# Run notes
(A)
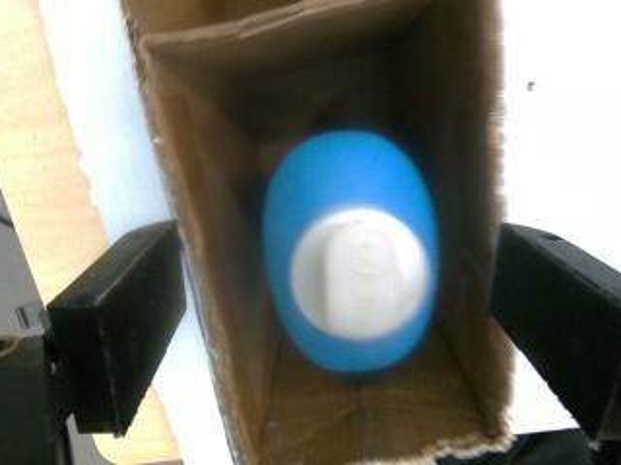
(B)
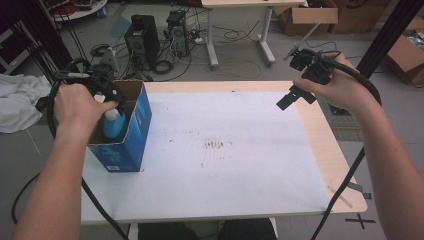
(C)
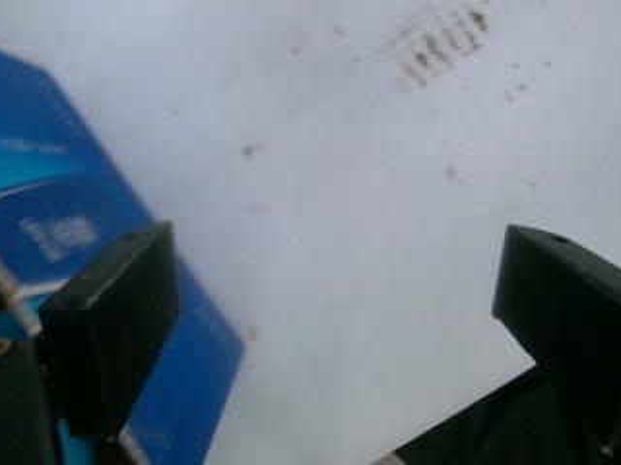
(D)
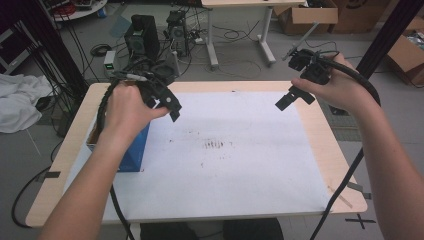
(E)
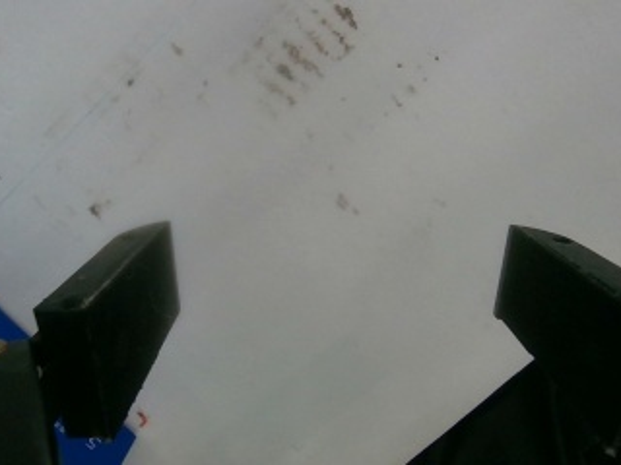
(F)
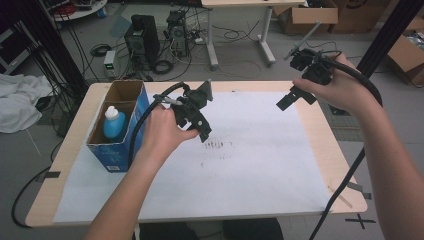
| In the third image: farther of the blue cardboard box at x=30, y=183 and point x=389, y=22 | Point x=389, y=22 |
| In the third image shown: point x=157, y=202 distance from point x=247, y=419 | 182 mm |
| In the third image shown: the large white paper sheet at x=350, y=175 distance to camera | 301 mm |
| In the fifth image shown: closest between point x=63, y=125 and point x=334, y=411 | Point x=63, y=125 |
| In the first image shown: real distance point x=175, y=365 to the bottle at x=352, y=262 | 280 mm |
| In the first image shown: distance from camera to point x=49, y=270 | 328 mm |
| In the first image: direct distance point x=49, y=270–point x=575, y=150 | 391 mm |
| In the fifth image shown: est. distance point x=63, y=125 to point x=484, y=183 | 245 mm |
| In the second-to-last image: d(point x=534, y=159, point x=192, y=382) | 249 mm |
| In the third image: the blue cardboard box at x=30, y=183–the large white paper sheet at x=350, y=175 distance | 194 mm |
